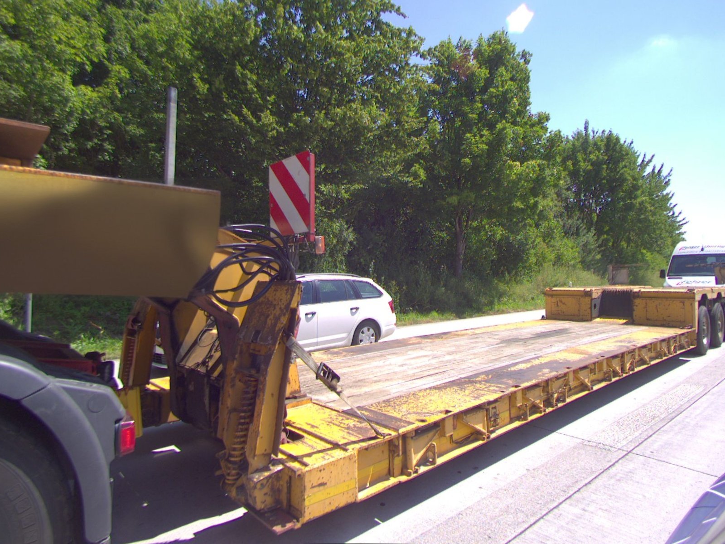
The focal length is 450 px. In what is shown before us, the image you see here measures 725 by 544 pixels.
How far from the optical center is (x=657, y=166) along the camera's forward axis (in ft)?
128

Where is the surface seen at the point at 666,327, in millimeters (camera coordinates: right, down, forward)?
(5346, 941, 7969)

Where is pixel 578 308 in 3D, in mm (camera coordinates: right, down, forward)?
(4499, 717, 9414)

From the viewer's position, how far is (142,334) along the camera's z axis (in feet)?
12.7

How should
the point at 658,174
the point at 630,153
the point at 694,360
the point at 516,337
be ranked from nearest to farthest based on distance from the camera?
the point at 516,337
the point at 694,360
the point at 630,153
the point at 658,174

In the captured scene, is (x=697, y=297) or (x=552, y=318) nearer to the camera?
(x=697, y=297)

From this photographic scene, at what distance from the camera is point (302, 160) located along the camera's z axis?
2489 mm

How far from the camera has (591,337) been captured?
21.3 ft

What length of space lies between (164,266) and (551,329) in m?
6.64

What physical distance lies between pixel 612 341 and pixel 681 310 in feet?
10.5

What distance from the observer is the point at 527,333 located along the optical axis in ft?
22.5

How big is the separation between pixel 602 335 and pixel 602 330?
0.62 m

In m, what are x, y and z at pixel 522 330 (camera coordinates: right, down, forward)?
(2.58, 0.91, 7.30)

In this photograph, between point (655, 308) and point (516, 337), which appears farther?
point (655, 308)

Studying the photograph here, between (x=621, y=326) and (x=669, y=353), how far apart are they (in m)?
1.31

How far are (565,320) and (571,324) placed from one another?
33.4 inches

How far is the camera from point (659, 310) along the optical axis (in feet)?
27.3

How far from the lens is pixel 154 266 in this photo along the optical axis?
2.10 metres

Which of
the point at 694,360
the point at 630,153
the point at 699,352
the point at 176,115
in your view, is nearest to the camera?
the point at 176,115

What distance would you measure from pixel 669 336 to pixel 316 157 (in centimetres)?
650

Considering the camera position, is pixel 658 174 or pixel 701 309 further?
pixel 658 174

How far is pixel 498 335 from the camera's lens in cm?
665

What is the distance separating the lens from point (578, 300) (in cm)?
941
